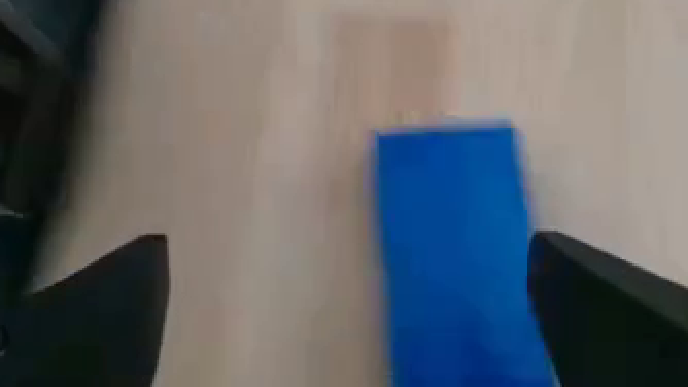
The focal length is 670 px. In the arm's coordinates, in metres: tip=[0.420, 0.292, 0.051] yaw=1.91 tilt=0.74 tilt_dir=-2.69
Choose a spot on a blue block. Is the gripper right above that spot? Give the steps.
Blue block: pixel (464, 260)
Where the gripper would land: (361, 313)
Error right in the picture ≈ 0.024 m
Error up in the picture ≈ 0.010 m
Picture right, in the arm's axes = (cos(yaw), sin(yaw)) = (cos(1.91), sin(1.91)) = (-0.333, 0.943)
Picture up, in the arm's axes = (-sin(yaw), cos(yaw)) = (-0.943, -0.333)
Move = error right × picture right + error up × picture up = 0.024 × (-0.333, 0.943) + 0.010 × (-0.943, -0.333) = (-0.017, 0.019) m
Goal = tip + move = (0.420, 0.292) + (-0.017, 0.019) = (0.403, 0.311) m
Distance to move = √((-0.017)² + 0.019²) = 0.025 m
Lined up (within 0.02 m)? 0.025 ≥ 0.02, so no
